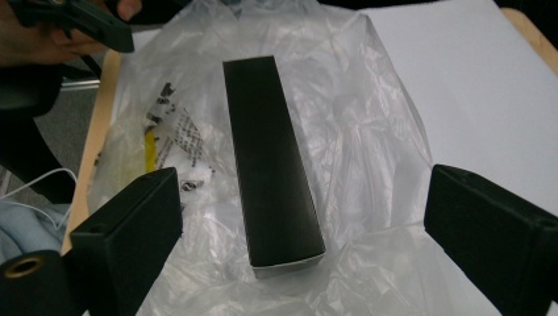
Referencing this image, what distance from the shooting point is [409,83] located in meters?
0.327

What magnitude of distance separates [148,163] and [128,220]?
206 millimetres

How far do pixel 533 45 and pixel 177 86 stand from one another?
1.480ft

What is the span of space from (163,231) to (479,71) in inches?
15.40

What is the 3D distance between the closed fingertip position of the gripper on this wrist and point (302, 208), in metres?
0.082

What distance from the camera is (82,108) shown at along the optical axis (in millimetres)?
1088

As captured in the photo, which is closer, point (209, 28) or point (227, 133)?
point (209, 28)

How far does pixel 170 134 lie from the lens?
10.43 inches

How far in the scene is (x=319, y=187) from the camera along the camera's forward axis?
257 mm

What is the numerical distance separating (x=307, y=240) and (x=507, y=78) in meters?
0.324

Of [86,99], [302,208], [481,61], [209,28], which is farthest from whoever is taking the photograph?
[86,99]

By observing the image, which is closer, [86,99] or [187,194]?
[187,194]

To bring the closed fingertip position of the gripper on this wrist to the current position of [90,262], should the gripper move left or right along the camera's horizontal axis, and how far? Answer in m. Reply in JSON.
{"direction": "left", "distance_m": 0.047}

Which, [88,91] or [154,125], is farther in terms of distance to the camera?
[88,91]

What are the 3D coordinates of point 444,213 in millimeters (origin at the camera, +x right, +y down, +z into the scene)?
(48, 16, 83)

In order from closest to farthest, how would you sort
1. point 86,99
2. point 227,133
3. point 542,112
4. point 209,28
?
point 209,28
point 227,133
point 542,112
point 86,99

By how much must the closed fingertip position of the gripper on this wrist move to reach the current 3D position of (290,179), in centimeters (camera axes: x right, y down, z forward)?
(-0.1, 0.9, 8.8)

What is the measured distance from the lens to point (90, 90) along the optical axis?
3.697 feet

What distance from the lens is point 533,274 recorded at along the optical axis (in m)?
0.059

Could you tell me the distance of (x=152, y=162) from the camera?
10.20 inches

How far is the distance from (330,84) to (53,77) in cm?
29.6

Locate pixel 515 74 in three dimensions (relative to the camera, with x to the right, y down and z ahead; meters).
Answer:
(0.277, -0.098, 0.333)

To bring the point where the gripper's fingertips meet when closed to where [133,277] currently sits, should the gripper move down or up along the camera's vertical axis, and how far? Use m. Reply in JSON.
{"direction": "down", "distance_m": 0.021}

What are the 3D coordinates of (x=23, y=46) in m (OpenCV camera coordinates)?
(-0.240, -0.104, 0.267)

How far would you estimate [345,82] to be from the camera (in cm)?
29.9

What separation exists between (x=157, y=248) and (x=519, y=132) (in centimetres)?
36.2

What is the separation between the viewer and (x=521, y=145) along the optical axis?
0.947ft
